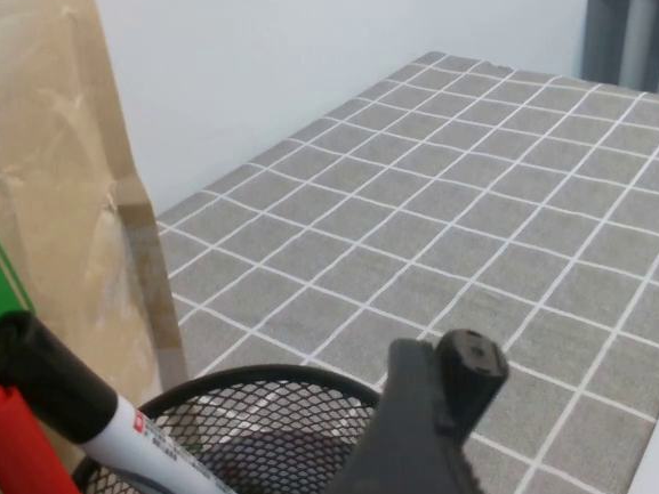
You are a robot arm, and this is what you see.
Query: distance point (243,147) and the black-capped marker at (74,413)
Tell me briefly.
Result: approx 403mm
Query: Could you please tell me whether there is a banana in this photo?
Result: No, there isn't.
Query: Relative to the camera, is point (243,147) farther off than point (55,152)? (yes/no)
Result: Yes.
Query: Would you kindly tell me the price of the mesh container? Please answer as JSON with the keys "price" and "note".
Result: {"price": null, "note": "The price can't be told from the photo."}
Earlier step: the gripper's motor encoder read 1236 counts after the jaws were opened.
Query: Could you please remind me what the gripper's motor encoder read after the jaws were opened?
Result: The encoder read 1236 counts.
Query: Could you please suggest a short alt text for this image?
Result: Mesh pen holder on a grey tiled surface
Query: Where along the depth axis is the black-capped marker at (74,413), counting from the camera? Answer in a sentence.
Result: Its depth is about 150mm.
